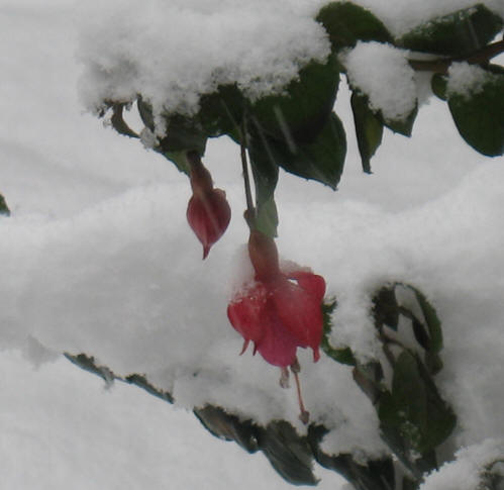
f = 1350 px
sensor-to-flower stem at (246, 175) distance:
40.2 cm
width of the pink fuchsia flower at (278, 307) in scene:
2.9 cm
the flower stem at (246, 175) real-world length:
3.3 cm
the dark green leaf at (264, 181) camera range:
39.9 cm
